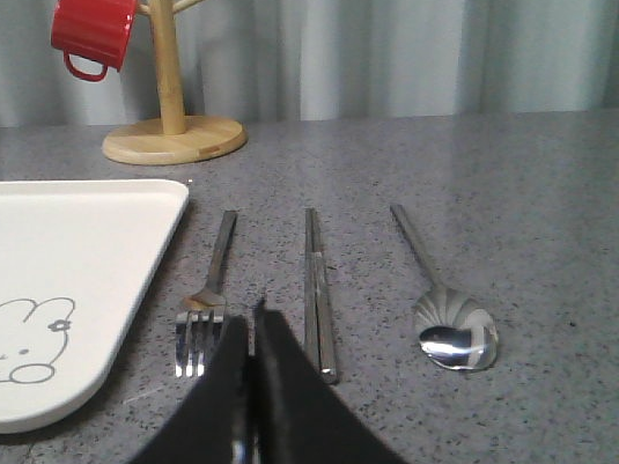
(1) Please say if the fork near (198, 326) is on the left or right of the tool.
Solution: left
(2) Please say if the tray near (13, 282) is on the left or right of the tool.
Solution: left
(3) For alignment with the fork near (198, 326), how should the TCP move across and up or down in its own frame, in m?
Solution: 0.026 left; 0.078 down
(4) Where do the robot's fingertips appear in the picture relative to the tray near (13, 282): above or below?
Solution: below
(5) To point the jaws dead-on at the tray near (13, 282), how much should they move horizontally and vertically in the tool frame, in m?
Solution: 0.144 left; 0.097 down
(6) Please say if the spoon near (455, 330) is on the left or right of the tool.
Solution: right
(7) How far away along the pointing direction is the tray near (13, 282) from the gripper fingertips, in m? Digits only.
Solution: 0.207
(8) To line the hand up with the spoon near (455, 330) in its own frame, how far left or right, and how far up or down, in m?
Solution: 0.095 right; 0.081 down
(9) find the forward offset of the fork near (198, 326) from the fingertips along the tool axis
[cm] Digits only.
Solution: 13.2
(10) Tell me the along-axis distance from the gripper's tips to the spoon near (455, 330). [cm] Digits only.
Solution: 13.4
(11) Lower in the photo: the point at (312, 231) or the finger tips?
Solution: the finger tips
